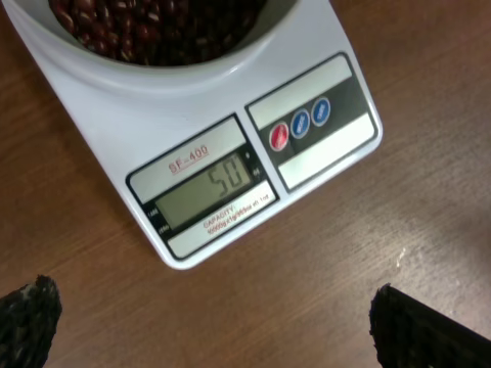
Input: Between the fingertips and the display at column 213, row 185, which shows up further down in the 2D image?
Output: The fingertips.
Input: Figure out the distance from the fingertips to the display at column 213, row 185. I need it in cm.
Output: 9.1 cm.
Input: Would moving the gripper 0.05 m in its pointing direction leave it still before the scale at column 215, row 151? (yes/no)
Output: Yes.
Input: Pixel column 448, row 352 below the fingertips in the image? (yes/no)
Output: Yes.
